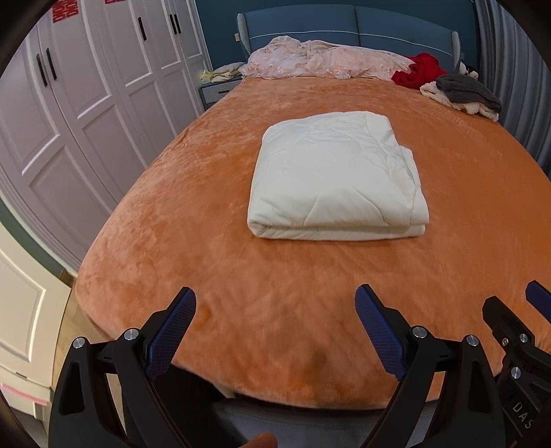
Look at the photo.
1. Now determine: the orange blanket at column 207, row 214 or pixel column 168, row 87, which is farther from the camera?
Pixel column 168, row 87
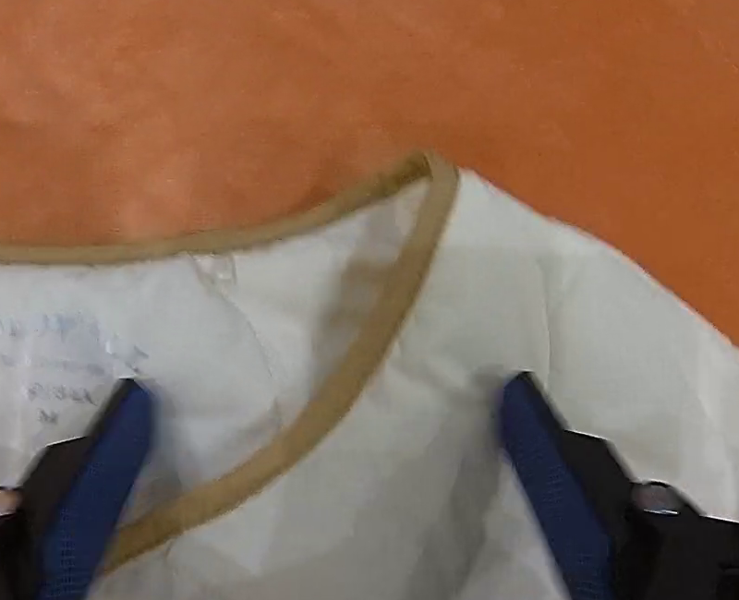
2. Now determine: pixel column 711, row 457 or pixel column 159, row 166, which is farther from the camera?
Pixel column 159, row 166
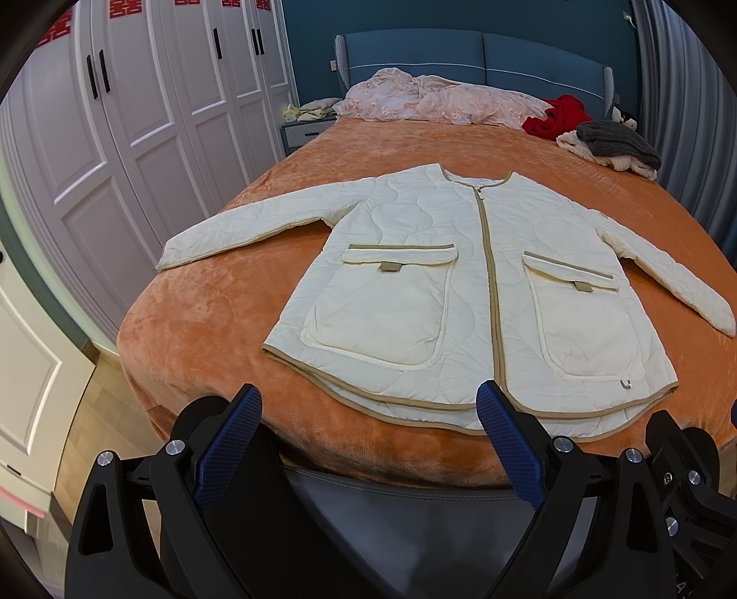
3. Now determine: the cream quilted jacket at column 414, row 277 or pixel column 260, row 159, which is farther from the camera?
Pixel column 260, row 159
